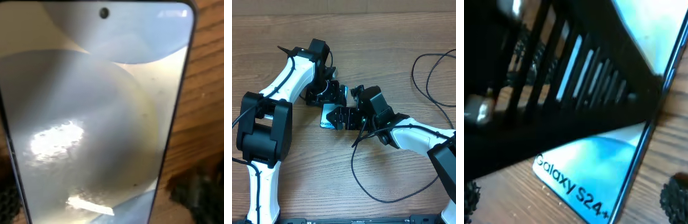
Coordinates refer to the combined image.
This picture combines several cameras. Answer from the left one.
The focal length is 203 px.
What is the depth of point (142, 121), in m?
0.076
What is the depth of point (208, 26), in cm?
8.8
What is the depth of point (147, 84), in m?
0.070
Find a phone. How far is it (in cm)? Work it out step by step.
Location: (91, 112)
Endpoints: (1, 112), (175, 112)
Span in the image = 175 - 1 = 174 px
Physical span ≈ 6.3 cm
Depth = focal length · physical span / span in the image = 203 · 6.3 / 174 = 7.3 cm
